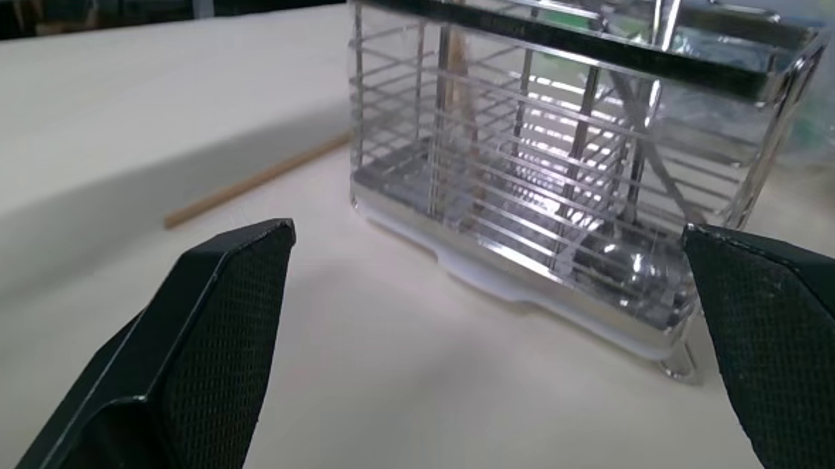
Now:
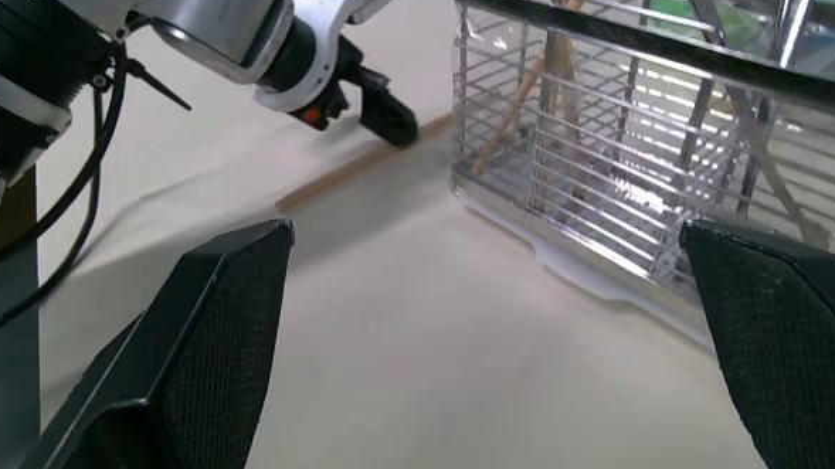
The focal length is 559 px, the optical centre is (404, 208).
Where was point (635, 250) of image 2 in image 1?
[537, 247]
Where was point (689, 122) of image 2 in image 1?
[580, 110]
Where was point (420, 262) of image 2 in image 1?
[320, 275]
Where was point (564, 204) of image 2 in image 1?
[466, 207]
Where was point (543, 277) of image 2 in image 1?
[448, 283]
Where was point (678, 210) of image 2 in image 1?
[576, 202]
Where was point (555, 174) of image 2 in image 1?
[454, 176]
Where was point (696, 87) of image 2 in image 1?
[585, 75]
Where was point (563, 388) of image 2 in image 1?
[472, 392]
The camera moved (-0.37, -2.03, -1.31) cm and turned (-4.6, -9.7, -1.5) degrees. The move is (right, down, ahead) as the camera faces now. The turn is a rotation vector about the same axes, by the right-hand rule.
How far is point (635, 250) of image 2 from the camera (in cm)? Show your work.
Match in image 1: (537, 247)
Lens distortion: small
Corrected for the turn = (537, 247) rotated by (4.6, 9.7, 1.5) degrees = (641, 208)
Disparity in y = 208 - 250 = -42 px
Pixels from centre = 208 - 208 = 0 px
Depth = (focal length × move down - pixels from centre × move ahead) / disparity = (559 × (-2.03) - 0 × (-1.31)) / (-42) = (-1134.77 - 0) / (-42) = -1134.77 / (-42) = 27.0 cm
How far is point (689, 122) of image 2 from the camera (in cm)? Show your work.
Match in image 1: (580, 110)
Lens distortion: small
Corrected for the turn = (580, 110) rotated by (4.6, 9.7, 1.5) degrees = (699, 60)
Disparity in y = 60 - 122 = -62 px
Pixels from centre = 60 - 208 = -148 px
Depth = (focal length × move down - pixels from centre × move ahead) / disparity = (559 × (-2.03) - (-148) × (-1.31)) / (-62) = (-1134.77 - 193.88) / (-62) = -1328.65 / (-62) = 21.4 cm
